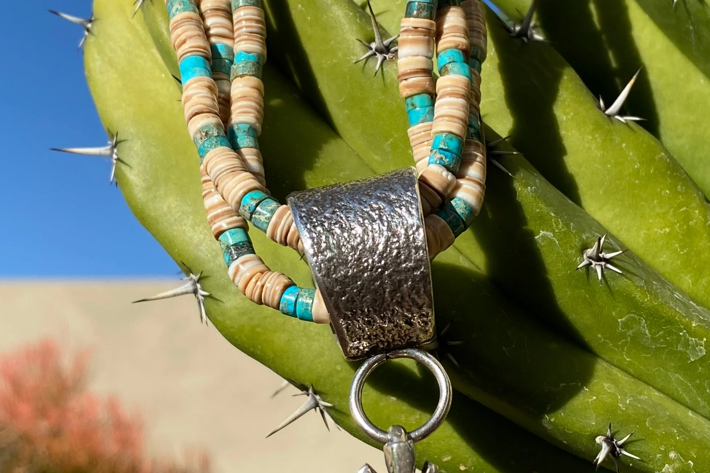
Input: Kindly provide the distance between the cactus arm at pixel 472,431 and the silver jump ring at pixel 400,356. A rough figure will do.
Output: 2 centimetres
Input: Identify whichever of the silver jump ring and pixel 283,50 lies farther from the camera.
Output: Pixel 283,50
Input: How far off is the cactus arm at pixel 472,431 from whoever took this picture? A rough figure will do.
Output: 17 centimetres
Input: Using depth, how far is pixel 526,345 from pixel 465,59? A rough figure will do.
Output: 4 centimetres
